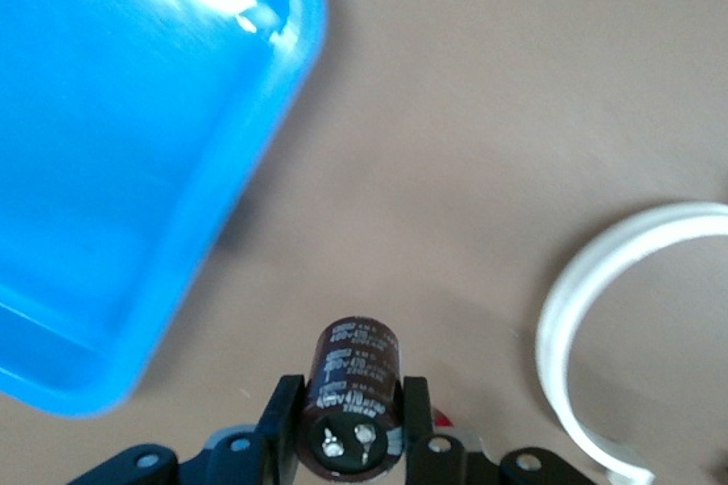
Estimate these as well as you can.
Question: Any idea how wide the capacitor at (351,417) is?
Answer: 2.6 cm, roughly.

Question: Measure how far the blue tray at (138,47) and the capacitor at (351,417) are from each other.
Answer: Close to 21.0 cm.

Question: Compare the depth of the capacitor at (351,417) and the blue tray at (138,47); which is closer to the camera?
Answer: Going with the capacitor.

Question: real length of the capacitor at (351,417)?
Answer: That's around 4.7 cm.

